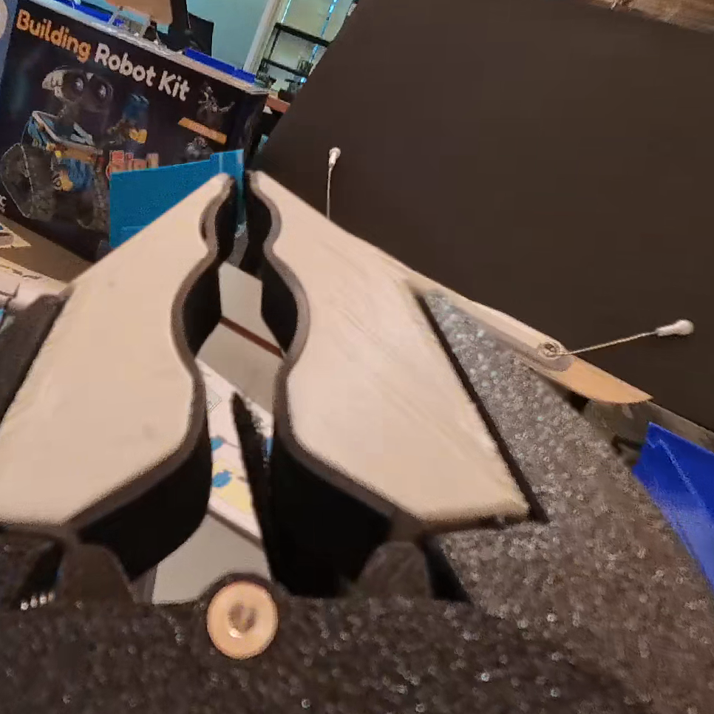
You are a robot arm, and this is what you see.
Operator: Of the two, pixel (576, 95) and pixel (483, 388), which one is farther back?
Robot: pixel (576, 95)
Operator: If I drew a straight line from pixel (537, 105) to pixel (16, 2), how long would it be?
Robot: ~49.3 centimetres
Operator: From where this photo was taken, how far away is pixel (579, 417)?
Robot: ~8.4 centimetres
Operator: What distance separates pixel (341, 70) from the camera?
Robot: ~55.2 centimetres
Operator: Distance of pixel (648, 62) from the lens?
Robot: ~49.7 centimetres
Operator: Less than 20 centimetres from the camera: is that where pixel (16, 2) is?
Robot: no
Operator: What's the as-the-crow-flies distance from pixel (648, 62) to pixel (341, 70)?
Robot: ~25.8 centimetres
